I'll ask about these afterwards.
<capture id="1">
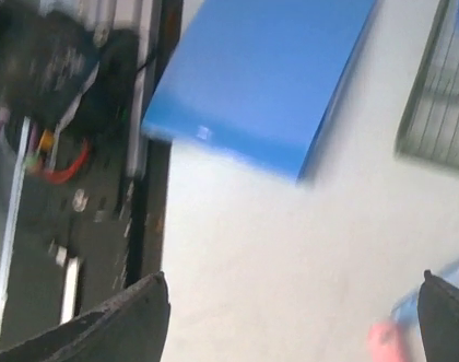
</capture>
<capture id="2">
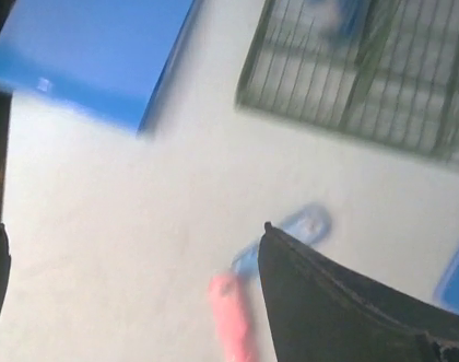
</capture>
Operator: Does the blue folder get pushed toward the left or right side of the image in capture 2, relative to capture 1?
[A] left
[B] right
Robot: [A]
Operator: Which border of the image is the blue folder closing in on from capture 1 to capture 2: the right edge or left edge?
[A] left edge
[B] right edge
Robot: [A]
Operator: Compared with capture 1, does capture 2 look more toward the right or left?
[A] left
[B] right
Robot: [B]
